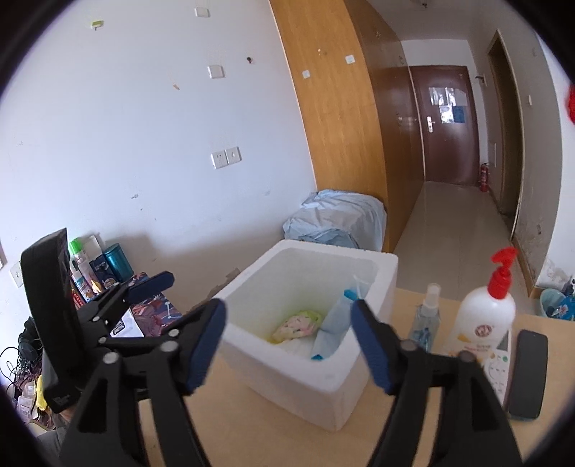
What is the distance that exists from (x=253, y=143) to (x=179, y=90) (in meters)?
0.55

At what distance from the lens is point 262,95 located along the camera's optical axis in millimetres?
1167

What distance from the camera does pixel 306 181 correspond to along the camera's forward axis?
1631 millimetres

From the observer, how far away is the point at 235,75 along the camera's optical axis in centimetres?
99.1

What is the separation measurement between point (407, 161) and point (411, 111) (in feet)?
3.40

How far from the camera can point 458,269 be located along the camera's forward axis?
4.323ft

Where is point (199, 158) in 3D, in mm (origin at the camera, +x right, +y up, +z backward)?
(-438, 425, -974)

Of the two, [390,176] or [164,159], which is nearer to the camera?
[164,159]

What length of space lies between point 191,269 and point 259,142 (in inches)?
32.91

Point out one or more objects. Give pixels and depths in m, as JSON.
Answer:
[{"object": "desk", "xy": [230, 428], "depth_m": 0.224}, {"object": "foam box", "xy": [306, 390], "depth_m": 0.136}]

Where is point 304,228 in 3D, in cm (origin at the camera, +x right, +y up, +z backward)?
(10.3, 10.1, -136.4)

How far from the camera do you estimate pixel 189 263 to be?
102.9 centimetres

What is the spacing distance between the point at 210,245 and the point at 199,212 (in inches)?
7.30

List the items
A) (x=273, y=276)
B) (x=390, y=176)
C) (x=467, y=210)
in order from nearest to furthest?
(x=273, y=276)
(x=390, y=176)
(x=467, y=210)

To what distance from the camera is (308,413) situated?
18.5cm

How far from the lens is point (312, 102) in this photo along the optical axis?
53.40 inches

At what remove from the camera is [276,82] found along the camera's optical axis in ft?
4.00

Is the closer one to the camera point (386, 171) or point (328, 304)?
point (328, 304)
